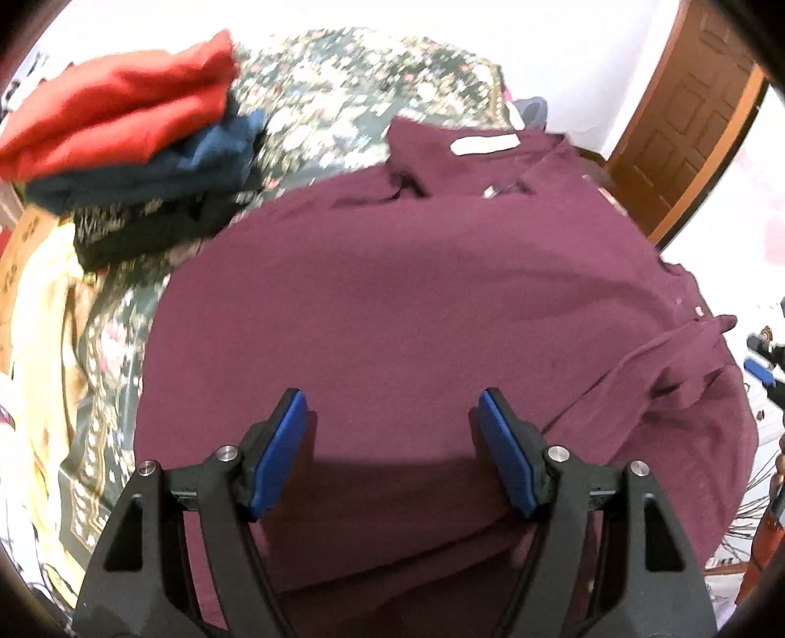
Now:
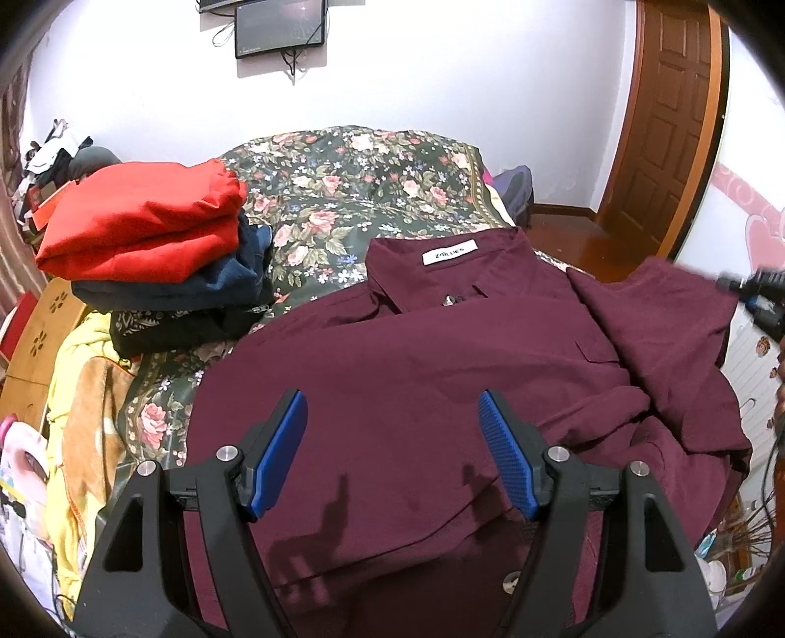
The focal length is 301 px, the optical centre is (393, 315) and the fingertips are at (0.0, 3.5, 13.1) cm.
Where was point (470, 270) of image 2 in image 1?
[511, 166]
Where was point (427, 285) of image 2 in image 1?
[464, 171]
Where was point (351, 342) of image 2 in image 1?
[370, 226]
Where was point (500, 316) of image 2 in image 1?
[556, 217]
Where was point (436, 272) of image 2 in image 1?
[472, 161]
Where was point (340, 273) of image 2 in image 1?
[350, 154]
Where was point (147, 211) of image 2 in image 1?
[114, 77]
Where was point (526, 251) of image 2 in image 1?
[572, 159]
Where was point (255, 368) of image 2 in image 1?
[234, 262]
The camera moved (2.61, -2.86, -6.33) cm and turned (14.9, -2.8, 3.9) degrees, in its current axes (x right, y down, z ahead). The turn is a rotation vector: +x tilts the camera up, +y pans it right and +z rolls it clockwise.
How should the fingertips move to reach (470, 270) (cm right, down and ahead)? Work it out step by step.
In image 1: (511, 166)
Lens distortion: too large to triangulate
Depth ≈ 30.8 cm
Right of the camera ≈ 8.1 cm
Down from the camera ≈ -4.8 cm
Offset = (right, down, depth) - fingertips = (8.1, -4.8, 30.8) - (0.0, 3.5, 13.1) = (8.1, -8.3, 17.7) cm
If I closed now, would that point be between the fingertips? no
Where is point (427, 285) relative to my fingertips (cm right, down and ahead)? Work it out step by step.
In image 1: (464, 171)
Lens distortion: too large to triangulate
Depth ≈ 28.5 cm
Right of the camera = (x - centre x) * depth / focal length = (427 - 393) * 28.5 / 301 = 3.2 cm
Down from the camera = (y - centre y) * depth / focal length = (285 - 315) * 28.5 / 301 = -2.8 cm
Offset = (right, down, depth) - fingertips = (3.2, -2.8, 28.5) - (0.0, 3.5, 13.1) = (3.2, -6.3, 15.4) cm
If I closed now, would that point be between the fingertips? no
